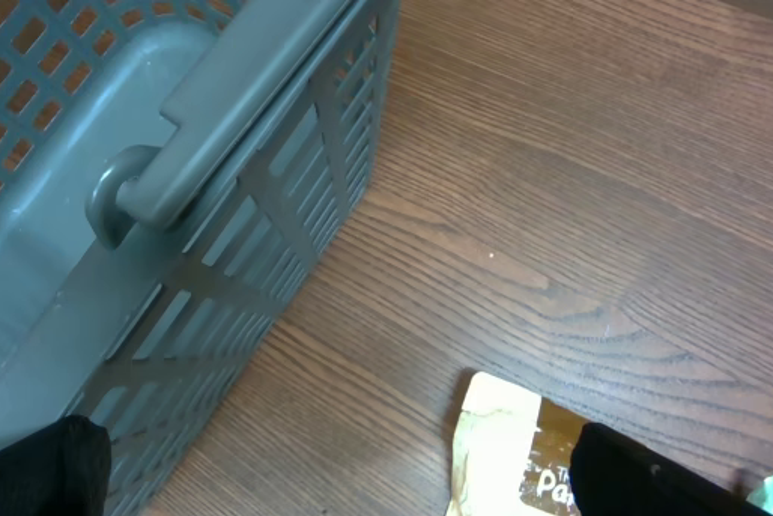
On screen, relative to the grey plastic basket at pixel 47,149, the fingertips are lower.
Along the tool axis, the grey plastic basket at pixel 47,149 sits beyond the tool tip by 31.1 cm.
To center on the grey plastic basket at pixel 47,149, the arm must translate left.
